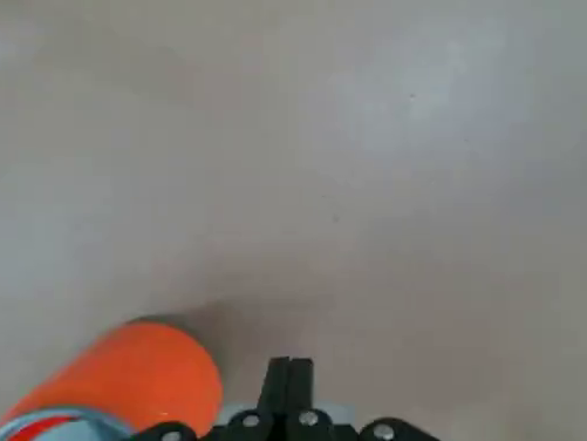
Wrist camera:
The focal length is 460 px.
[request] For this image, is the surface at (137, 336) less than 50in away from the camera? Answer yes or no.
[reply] yes
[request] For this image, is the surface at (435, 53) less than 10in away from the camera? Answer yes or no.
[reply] no
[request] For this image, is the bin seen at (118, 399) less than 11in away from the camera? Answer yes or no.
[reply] no
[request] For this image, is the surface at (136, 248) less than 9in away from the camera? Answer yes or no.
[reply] no
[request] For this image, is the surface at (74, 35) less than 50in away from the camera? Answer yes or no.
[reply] yes
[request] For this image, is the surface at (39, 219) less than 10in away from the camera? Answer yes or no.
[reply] no
